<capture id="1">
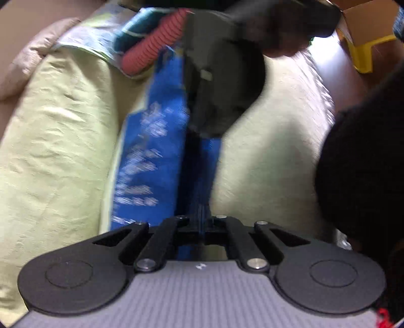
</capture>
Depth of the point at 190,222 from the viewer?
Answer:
11.2 cm
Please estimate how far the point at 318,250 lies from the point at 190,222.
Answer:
7.5 cm
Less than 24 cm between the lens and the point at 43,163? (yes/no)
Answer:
no
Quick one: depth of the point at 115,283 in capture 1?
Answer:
4.9 cm
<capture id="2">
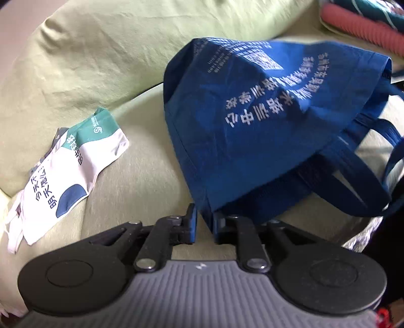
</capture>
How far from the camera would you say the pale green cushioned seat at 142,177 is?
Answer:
26.8 cm
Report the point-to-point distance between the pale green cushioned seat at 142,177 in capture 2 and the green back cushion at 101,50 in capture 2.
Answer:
45.4 cm
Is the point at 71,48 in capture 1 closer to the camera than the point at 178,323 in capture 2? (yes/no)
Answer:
no
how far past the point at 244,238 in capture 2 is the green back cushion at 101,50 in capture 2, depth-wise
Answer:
34.5 cm
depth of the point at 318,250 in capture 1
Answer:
6.4 cm
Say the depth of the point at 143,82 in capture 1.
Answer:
71.1 cm
